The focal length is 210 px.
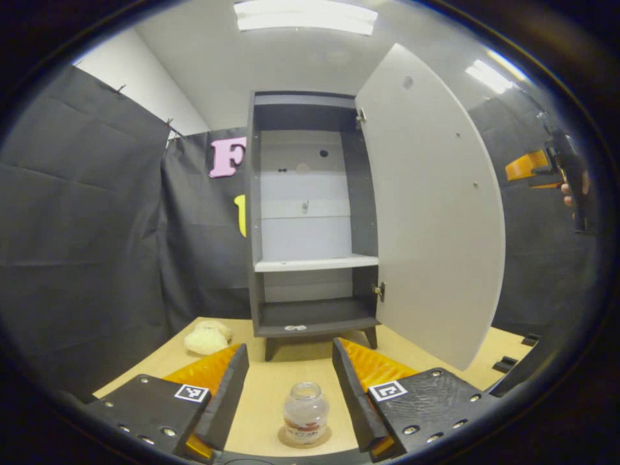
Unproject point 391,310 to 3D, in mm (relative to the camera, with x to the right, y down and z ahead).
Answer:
(216, 225, 473)

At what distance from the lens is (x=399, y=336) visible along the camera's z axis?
24.06 inches

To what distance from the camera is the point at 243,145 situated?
1.282m

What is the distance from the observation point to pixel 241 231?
112.5cm

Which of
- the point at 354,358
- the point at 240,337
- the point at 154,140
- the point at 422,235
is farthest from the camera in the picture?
the point at 154,140

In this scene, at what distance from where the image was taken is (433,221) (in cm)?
34.7

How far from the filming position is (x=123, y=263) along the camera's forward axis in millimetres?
689

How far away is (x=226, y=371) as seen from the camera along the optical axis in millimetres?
90

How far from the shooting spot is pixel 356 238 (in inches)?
30.70

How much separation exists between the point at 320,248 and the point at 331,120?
604 mm

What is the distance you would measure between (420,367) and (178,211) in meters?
1.404

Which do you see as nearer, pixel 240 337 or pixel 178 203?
pixel 240 337

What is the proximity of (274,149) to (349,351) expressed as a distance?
0.878 m

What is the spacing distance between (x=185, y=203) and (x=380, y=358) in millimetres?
1304

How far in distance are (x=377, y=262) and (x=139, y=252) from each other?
1.125 m

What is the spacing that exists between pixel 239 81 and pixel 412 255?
2830 mm

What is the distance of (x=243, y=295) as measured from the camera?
104.1 cm

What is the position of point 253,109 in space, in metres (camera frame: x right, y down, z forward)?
(-0.166, -0.452, 0.536)

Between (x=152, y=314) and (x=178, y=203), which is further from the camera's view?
(x=178, y=203)

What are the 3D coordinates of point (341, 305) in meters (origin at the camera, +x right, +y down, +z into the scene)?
(0.119, 0.299, 0.699)

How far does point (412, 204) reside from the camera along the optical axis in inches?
16.09

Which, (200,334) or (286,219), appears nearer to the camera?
(200,334)

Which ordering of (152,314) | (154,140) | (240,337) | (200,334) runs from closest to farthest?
1. (200,334)
2. (240,337)
3. (152,314)
4. (154,140)
